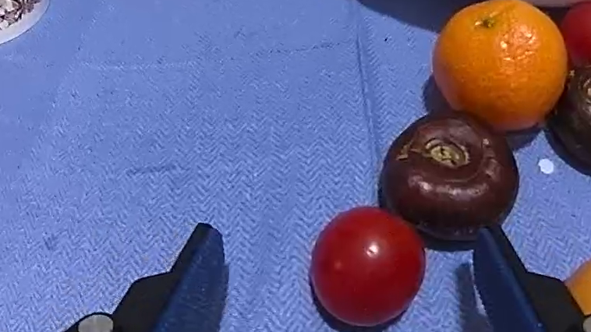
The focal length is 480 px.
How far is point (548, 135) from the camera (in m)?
0.167
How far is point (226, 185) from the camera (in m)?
0.154
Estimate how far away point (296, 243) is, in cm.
14.0
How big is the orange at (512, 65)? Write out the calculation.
Real span ≈ 4.5 cm
Endpoints: (441, 31), (562, 90)
Apparent span = √((562 - 441)² + (90 - 31)²) = 135 px
